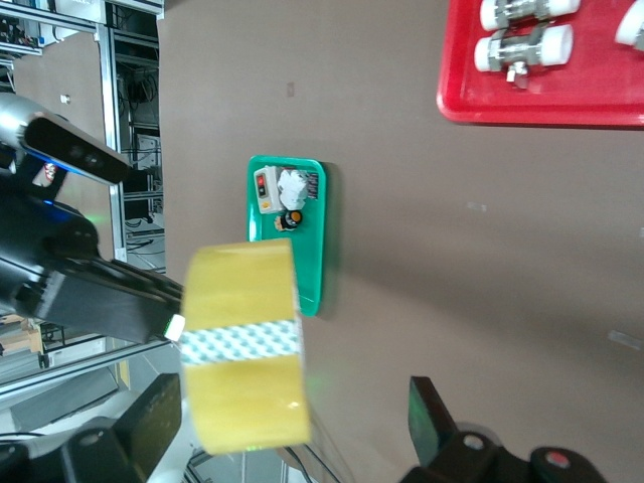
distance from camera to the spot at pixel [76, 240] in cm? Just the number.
27.1

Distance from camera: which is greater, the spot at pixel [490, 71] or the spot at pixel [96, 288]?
spot at pixel [490, 71]

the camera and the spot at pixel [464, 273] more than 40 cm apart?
yes

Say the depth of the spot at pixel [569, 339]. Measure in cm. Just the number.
50.9

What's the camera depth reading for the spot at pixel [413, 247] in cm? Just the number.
66.6

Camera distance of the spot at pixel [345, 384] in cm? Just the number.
83.1

